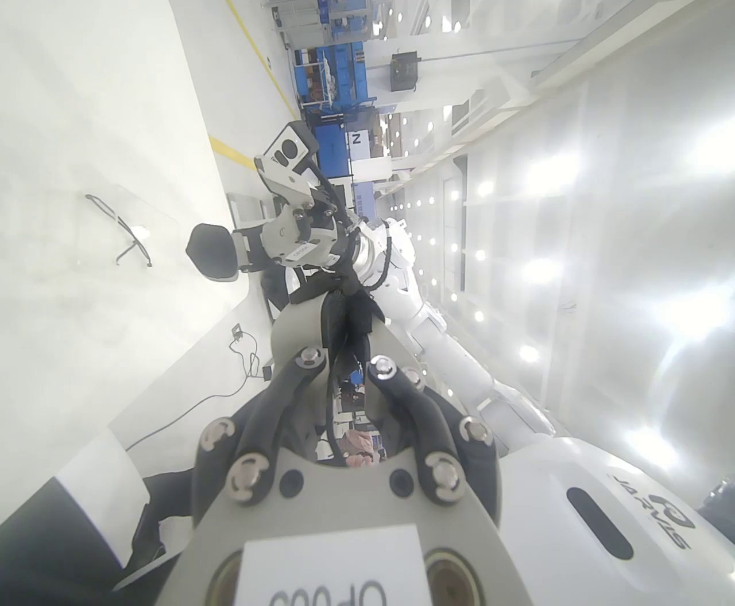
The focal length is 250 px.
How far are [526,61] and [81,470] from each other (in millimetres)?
6781

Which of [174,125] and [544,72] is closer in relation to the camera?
[174,125]

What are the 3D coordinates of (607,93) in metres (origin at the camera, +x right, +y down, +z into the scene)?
(3.522, -2.870, 3.544)

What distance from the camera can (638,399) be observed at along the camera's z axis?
347.9 centimetres

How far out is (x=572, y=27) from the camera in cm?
394.1

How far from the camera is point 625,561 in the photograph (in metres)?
0.257

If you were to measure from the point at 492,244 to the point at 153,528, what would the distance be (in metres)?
5.860

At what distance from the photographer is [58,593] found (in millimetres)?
435

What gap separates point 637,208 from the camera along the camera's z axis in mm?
3377

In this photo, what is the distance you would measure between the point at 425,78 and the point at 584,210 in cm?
355.7

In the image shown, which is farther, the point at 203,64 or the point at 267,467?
the point at 203,64

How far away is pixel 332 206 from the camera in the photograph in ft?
0.807

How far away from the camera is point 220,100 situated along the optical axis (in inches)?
82.61

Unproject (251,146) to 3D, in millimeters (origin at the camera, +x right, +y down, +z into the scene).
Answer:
(-1043, -1587, 2631)

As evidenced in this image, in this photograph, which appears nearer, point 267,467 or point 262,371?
point 267,467

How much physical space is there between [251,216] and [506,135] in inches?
198.11

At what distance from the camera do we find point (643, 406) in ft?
11.269
